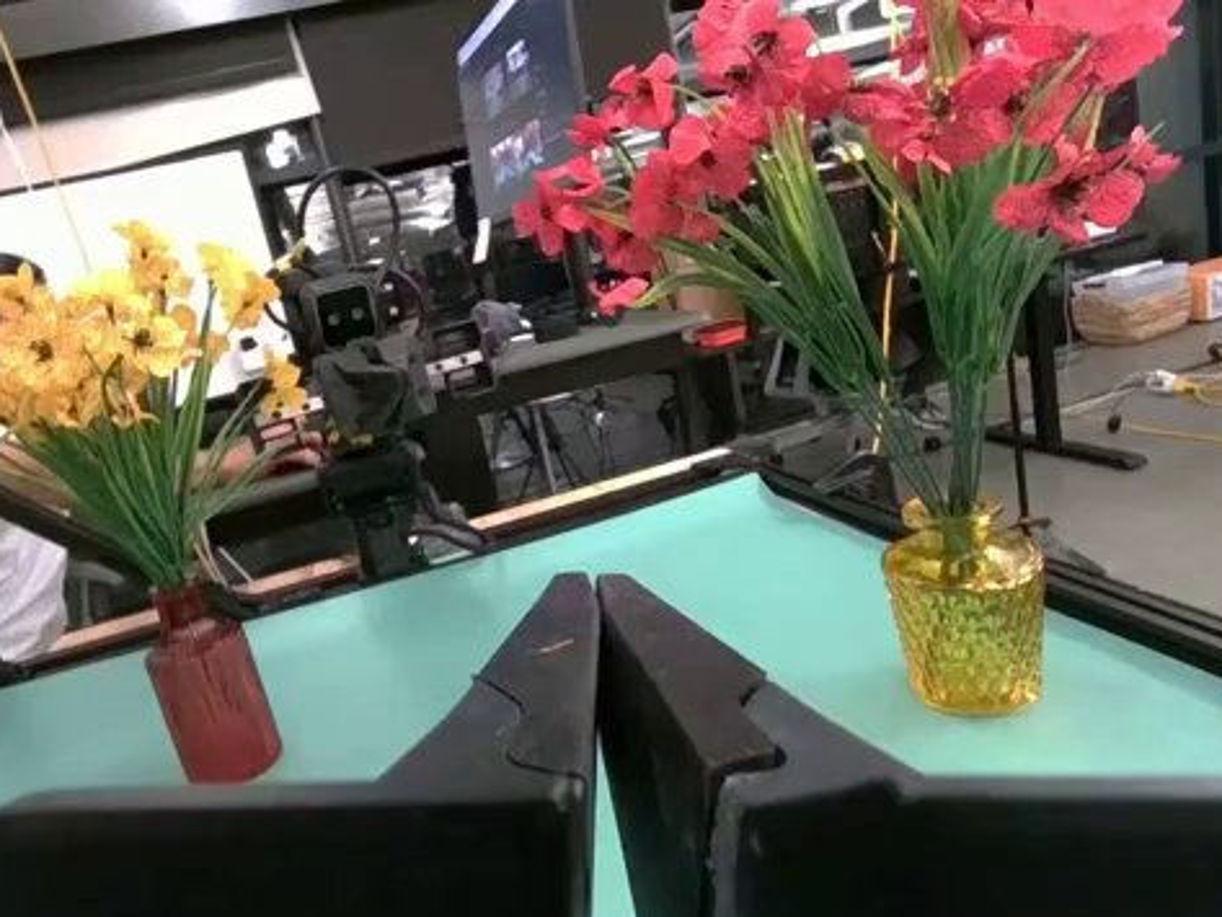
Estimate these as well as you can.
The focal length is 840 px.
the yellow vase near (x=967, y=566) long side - 3.9 inches
